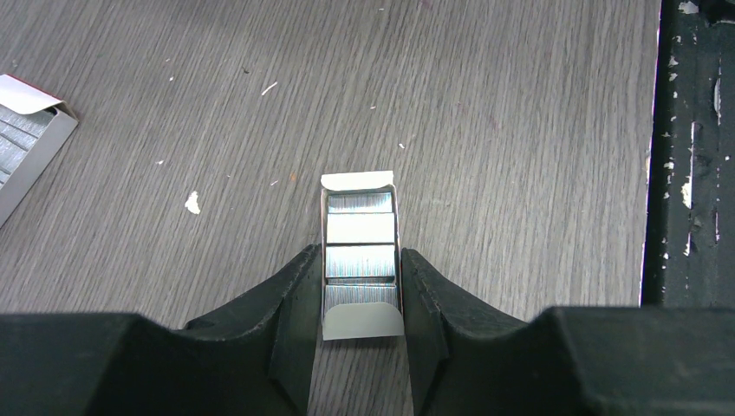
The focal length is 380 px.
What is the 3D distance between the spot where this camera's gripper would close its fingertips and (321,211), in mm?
24

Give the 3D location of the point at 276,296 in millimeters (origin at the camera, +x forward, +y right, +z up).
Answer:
(91, -22, -21)

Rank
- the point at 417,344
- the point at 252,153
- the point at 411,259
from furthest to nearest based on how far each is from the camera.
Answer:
the point at 252,153, the point at 411,259, the point at 417,344

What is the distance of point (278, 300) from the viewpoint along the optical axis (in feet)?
0.293

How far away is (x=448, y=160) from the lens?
0.166 meters

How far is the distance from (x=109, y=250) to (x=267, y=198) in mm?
72

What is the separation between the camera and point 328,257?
14.1 cm

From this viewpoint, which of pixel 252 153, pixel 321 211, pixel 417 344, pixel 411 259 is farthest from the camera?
pixel 252 153

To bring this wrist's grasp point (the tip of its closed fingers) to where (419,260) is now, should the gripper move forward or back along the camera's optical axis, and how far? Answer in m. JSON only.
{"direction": "back", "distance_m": 0.025}

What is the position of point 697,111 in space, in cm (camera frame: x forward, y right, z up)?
(16.5, 14.7, 4.4)

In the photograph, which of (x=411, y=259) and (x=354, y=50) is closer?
(x=411, y=259)

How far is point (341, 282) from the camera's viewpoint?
0.139 metres

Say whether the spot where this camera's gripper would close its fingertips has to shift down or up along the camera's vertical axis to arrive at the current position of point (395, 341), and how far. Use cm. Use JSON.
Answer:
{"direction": "down", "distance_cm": 3.4}

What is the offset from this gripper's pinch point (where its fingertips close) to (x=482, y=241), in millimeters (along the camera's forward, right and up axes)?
(6, 50, 5)

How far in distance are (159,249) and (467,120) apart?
148mm

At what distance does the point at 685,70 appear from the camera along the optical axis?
6.72 inches

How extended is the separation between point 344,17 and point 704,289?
198 mm

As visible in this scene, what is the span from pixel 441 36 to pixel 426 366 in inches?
6.19

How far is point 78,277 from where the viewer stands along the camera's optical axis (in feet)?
0.523

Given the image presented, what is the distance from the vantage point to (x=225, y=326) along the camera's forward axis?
0.071m

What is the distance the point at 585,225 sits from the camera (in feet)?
0.508

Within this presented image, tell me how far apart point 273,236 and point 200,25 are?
0.121 metres

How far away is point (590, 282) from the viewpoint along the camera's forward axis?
0.148 meters

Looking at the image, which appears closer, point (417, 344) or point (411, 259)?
point (417, 344)

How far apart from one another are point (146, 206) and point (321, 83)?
0.098 meters

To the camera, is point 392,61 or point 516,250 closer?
point 516,250

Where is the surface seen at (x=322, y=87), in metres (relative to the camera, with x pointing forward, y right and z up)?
(0.179, -0.021, 0.059)
